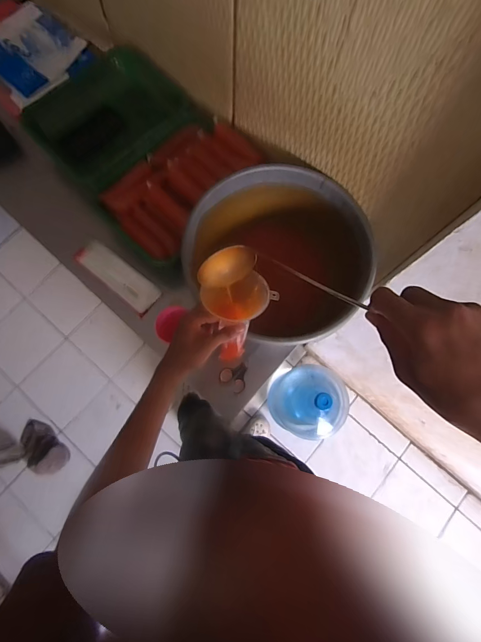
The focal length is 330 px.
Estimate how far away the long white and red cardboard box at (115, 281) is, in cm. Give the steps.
Edge pixels: (85, 246), (153, 304)
True size ≈ 21.0 cm
Size in the image = √((153 − 85)² + (304 − 246)²) = 89 px
Distance = focal length × true size / size in the image = 330 × 21.0 / 89 = 77.9 cm
